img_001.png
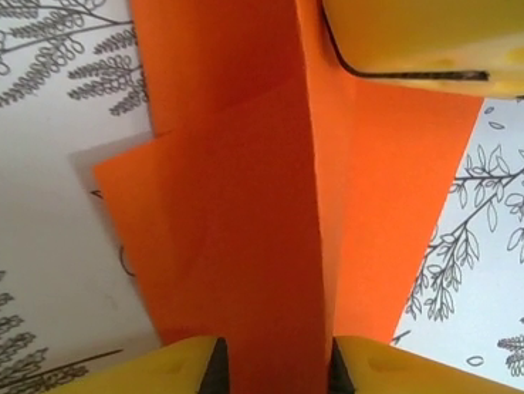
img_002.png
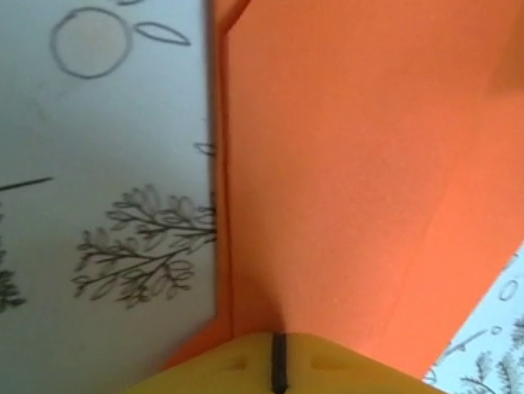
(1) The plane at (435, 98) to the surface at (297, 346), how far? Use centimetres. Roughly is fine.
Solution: 5 cm
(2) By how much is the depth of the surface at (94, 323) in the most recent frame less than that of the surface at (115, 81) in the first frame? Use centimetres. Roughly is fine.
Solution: 2 cm
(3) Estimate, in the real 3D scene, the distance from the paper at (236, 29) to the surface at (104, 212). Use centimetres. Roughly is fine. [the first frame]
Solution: 4 cm
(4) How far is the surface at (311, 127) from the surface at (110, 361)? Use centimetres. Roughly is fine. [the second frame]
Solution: 4 cm
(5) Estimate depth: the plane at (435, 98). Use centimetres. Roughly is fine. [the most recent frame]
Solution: 9 cm
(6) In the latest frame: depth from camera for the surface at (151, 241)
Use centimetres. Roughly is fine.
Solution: 7 cm
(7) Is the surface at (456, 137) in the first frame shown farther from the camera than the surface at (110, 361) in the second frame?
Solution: Yes
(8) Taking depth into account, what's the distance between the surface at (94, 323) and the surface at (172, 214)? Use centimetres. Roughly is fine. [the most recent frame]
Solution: 2 cm
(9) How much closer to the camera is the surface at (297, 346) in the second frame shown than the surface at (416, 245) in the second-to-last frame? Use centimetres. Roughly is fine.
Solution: 4 cm
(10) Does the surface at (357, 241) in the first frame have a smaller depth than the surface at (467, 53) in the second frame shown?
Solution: No
